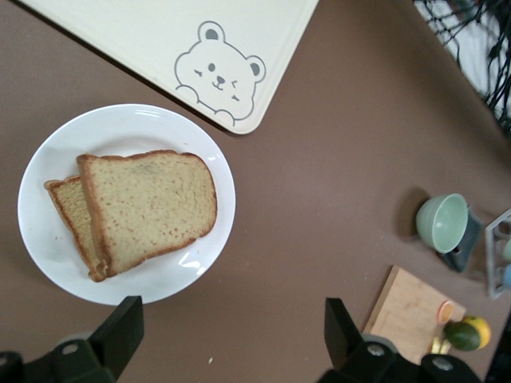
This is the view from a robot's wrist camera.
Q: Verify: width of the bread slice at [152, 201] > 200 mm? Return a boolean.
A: False
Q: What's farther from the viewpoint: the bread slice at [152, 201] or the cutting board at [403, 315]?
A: The cutting board.
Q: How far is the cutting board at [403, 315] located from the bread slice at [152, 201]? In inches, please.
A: Approximately 23 in.
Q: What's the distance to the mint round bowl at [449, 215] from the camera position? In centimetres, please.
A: Approximately 65 cm.
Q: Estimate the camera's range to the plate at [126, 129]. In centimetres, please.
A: Approximately 34 cm.
